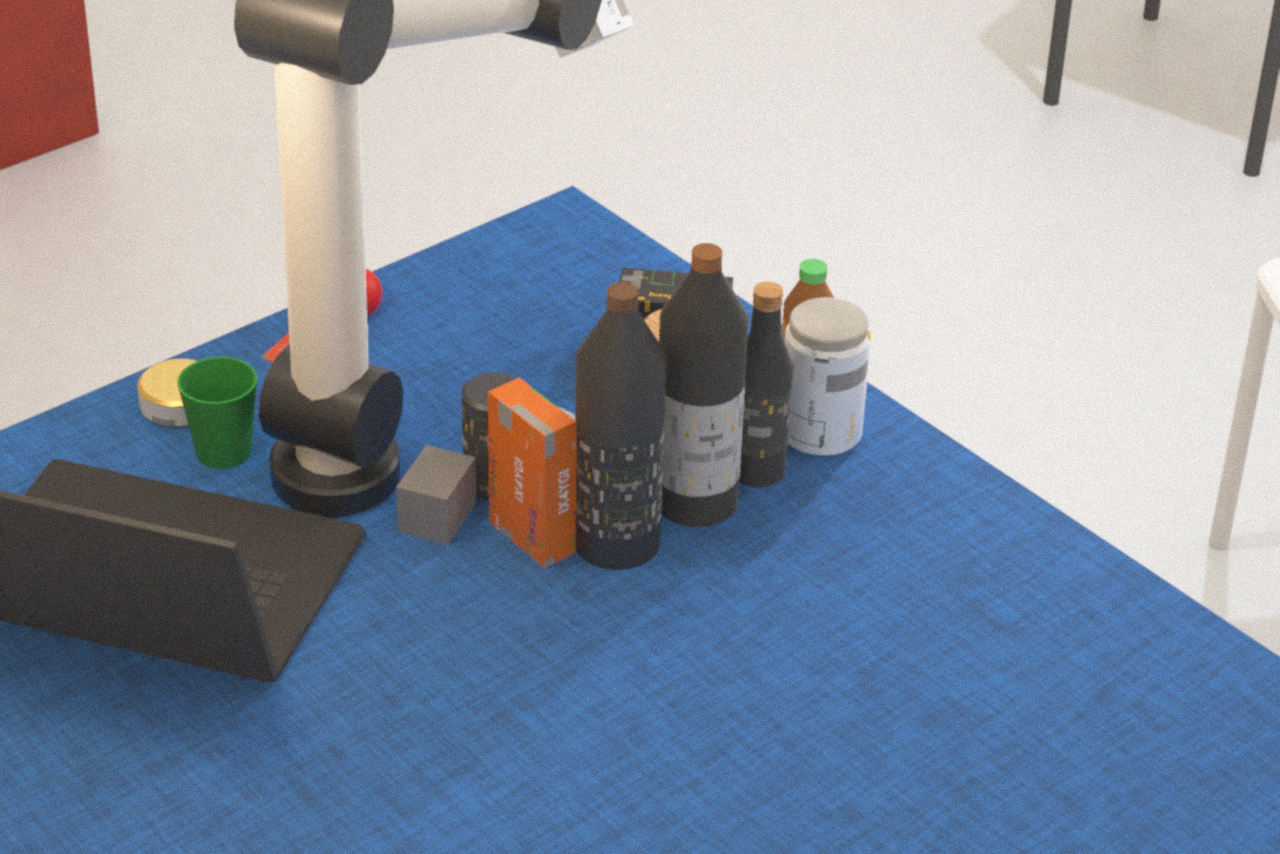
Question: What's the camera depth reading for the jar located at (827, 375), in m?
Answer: 2.8 metres

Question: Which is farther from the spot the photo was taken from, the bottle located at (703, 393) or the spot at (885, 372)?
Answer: the spot at (885, 372)

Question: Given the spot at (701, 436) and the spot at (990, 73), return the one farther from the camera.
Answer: the spot at (990, 73)

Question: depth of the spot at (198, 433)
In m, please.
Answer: 2.8 metres

